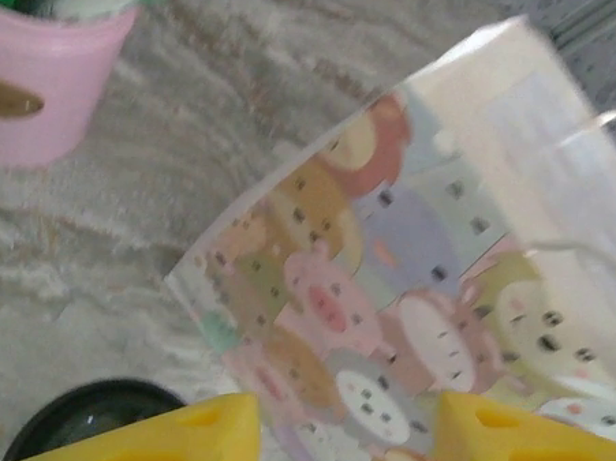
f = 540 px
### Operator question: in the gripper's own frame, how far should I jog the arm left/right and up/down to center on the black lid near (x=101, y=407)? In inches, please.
Go 4.2 inches left and 4.0 inches down.

